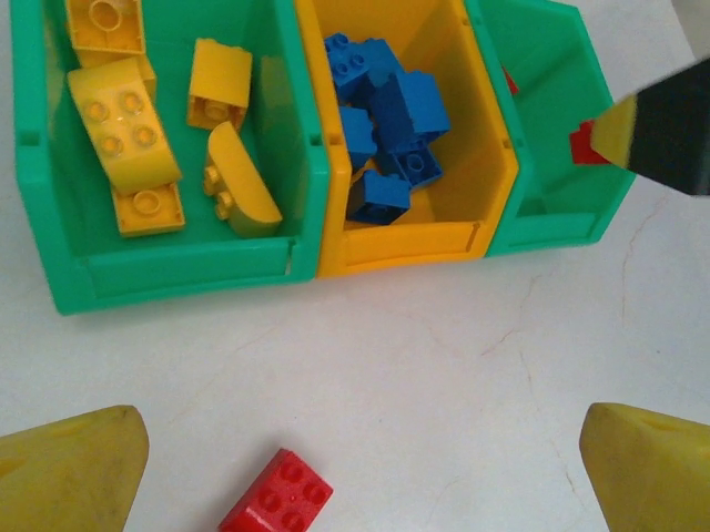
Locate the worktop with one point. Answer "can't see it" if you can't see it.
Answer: (445, 366)
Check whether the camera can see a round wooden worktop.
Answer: No.
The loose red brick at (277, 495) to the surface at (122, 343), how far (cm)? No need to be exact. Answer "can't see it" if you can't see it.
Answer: 11
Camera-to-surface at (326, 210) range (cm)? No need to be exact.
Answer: 21
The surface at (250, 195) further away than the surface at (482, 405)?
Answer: No.
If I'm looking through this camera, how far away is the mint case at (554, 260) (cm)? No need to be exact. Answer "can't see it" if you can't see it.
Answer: can't see it
